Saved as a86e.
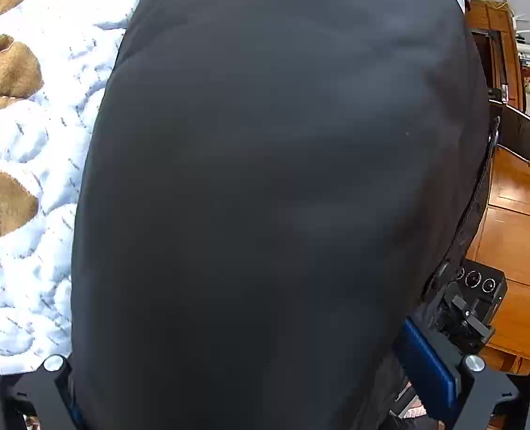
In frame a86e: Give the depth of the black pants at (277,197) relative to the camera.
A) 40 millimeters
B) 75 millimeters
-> B) 75 millimeters
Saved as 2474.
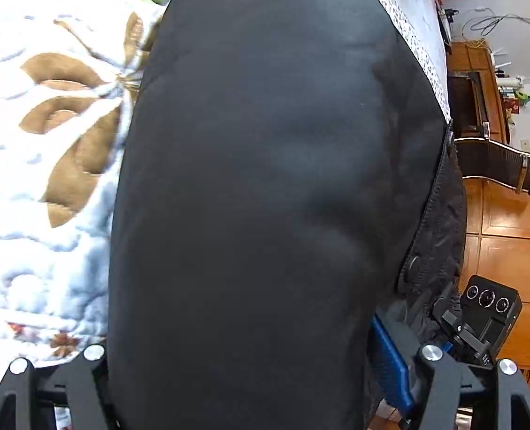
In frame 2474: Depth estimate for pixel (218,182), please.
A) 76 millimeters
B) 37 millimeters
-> A) 76 millimeters
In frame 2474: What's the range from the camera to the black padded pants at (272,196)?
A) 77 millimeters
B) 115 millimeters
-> A) 77 millimeters
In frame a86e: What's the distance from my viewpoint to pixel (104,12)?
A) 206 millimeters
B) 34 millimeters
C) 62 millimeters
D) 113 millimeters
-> D) 113 millimeters
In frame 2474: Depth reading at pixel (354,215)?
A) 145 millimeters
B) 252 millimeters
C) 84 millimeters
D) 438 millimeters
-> C) 84 millimeters
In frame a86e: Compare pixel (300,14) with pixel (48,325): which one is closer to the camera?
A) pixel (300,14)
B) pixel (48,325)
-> A) pixel (300,14)
